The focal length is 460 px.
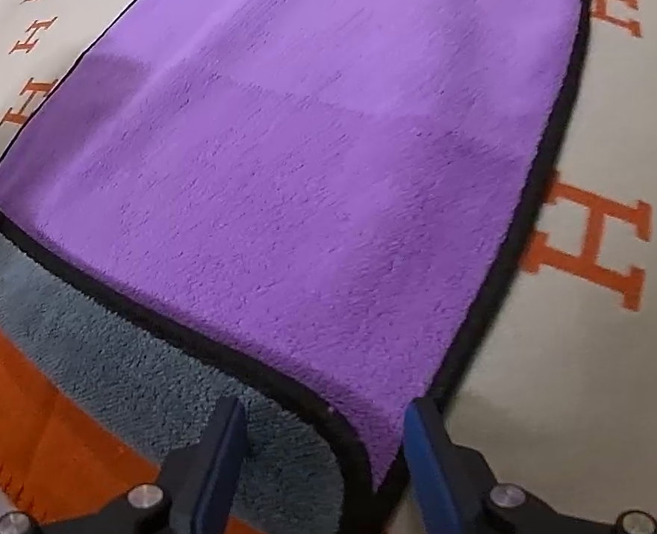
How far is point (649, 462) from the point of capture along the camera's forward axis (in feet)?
0.364

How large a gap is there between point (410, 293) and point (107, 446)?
128mm

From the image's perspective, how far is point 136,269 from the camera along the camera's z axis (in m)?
0.174

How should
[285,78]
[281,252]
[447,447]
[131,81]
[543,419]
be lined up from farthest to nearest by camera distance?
[131,81] → [285,78] → [281,252] → [543,419] → [447,447]

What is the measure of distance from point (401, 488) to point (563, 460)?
5.2 centimetres

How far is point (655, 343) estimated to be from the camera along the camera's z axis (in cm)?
12.5

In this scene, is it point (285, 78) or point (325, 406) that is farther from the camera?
point (285, 78)

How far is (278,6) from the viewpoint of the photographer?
218 mm

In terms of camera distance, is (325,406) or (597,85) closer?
(325,406)

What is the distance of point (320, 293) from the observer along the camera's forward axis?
0.154m

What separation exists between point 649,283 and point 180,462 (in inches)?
6.14

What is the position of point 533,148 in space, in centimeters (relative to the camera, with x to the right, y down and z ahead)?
(7.7, -4.5, 15.6)

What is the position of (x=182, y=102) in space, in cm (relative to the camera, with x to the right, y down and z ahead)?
(-7.1, -8.0, 20.5)

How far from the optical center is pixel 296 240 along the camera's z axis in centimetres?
16.3

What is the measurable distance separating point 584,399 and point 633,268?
0.166 feet

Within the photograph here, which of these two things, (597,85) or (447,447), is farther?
(597,85)

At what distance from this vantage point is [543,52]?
17.1 centimetres

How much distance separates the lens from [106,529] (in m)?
0.062

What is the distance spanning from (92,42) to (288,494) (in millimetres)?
312

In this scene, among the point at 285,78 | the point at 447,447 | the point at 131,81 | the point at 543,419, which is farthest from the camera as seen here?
the point at 131,81

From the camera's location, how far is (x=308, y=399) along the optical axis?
0.423 ft

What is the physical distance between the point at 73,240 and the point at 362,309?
0.454 feet

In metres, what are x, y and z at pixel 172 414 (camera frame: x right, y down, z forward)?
(-0.049, 0.046, 0.132)
